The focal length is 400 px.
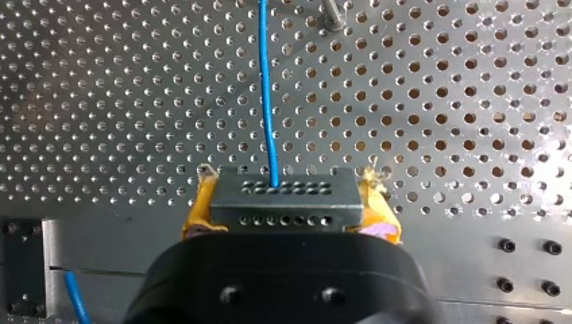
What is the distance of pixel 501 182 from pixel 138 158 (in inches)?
11.94

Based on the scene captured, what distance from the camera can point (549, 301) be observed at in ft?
0.979

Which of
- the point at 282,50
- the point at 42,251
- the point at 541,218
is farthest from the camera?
the point at 42,251

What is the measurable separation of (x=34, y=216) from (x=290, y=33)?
30.6 cm

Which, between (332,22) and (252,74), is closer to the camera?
(332,22)

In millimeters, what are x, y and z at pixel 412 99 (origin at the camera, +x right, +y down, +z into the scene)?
(96, -57, 314)

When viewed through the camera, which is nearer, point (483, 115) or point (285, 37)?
point (483, 115)

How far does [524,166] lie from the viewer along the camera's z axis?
298 mm

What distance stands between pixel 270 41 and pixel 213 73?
0.056 metres

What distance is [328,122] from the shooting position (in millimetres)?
329

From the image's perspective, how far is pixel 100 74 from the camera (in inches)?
14.75

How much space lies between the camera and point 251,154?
13.60 inches

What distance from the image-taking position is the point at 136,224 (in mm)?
377

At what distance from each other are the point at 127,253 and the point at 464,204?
0.298 m

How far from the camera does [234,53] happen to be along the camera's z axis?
350mm

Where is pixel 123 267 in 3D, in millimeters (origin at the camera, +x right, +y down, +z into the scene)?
(-155, 89, 384)

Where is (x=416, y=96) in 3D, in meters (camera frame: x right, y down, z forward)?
(0.099, -0.059, 0.315)

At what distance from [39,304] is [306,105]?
1.071ft

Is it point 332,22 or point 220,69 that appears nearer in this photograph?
point 332,22

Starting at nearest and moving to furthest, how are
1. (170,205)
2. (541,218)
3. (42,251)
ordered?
(541,218), (170,205), (42,251)

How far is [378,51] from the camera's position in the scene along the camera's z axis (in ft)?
1.041

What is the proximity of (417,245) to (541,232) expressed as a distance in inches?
3.43

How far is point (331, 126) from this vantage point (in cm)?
32.9
